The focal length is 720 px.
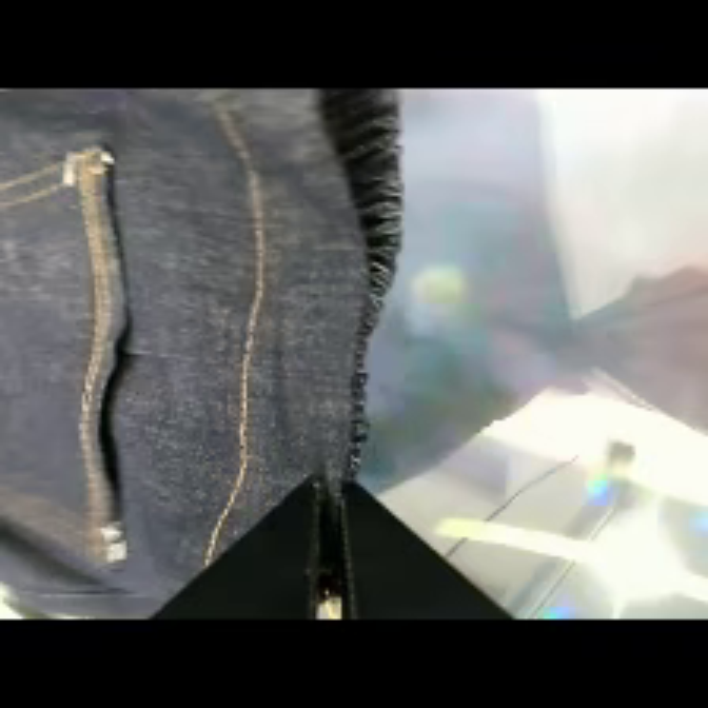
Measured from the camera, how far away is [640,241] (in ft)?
0.60

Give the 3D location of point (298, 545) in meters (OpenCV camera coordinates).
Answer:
(-0.002, 0.027, 0.128)

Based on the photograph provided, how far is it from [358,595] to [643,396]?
0.12 metres

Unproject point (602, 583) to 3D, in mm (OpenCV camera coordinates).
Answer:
(88, 57, 217)

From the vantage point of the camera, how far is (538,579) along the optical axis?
23.0 centimetres

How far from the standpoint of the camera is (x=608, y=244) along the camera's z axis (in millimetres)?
189

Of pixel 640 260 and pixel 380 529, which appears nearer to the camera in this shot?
pixel 380 529

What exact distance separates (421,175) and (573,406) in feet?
0.26

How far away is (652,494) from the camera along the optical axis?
0.657 ft

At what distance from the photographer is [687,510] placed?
0.20m

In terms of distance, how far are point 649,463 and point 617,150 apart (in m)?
0.08

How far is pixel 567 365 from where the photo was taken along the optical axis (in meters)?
0.20

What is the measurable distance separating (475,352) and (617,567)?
0.247ft

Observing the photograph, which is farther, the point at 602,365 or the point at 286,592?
the point at 602,365

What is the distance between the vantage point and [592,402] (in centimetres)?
20.3

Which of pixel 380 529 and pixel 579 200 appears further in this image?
pixel 579 200

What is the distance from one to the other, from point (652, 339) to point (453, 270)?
0.06 metres

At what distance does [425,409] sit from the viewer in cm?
23.7

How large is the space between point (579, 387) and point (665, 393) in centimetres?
2.2

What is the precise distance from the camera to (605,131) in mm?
181

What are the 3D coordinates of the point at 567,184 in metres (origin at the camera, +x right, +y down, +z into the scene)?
(0.068, -0.055, 0.190)
